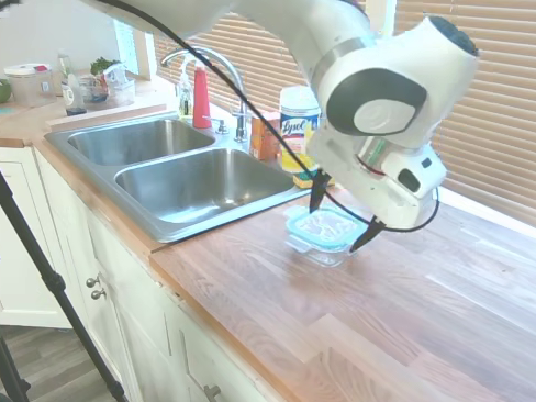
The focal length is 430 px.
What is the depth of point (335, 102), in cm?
43.6
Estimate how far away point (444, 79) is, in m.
0.452
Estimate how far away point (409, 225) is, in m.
0.576
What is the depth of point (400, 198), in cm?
57.4
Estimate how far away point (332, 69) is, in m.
0.437
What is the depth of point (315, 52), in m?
0.463
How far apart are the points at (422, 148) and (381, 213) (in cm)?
10.8
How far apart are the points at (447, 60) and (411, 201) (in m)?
0.179
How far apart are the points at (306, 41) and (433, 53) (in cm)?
13.5
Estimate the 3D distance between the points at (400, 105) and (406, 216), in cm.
18.0
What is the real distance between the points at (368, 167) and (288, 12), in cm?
21.4
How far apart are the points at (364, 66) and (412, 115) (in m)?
0.081
